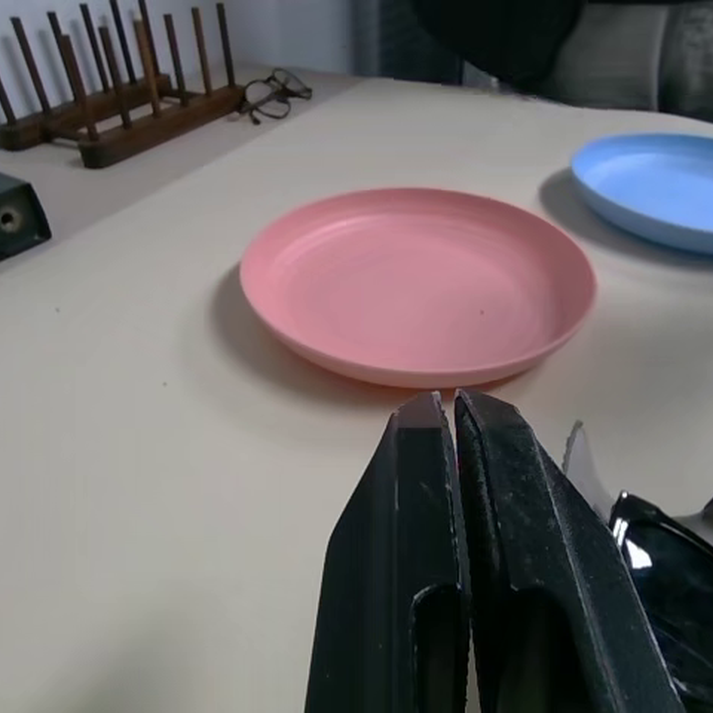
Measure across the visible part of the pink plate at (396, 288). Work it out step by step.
Actual size ≈ 18.3 cm
Edges: (244, 288), (594, 288)
Apparent size = 594 - 244 = 350 px
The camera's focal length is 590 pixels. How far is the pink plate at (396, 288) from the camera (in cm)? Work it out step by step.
Depth = focal length × actual size / apparent size = 590 × 18.3 / 350 = 30.8 cm
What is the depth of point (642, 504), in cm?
19.9
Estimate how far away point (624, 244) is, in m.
0.39
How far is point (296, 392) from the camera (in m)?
0.27
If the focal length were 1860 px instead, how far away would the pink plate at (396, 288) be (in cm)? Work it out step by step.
Depth = focal length × actual size / apparent size = 1860 × 18.3 / 350 = 97.3 cm
